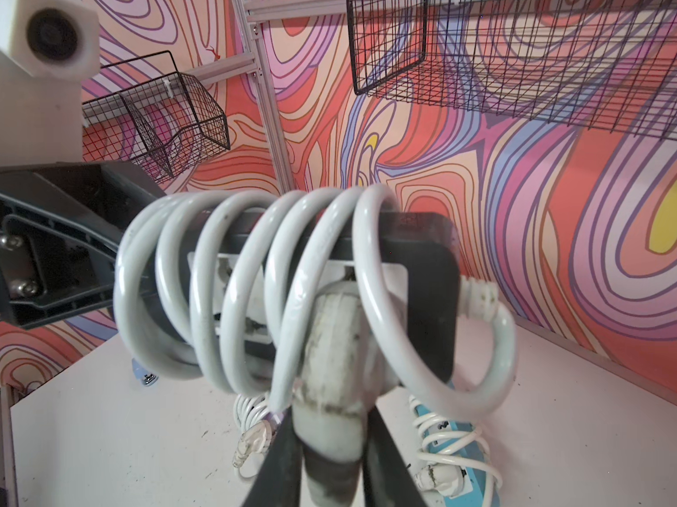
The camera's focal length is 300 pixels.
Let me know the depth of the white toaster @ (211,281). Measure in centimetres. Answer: Not found.
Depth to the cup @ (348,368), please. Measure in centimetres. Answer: Not in the image.
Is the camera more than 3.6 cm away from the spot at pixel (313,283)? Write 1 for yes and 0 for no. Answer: 1
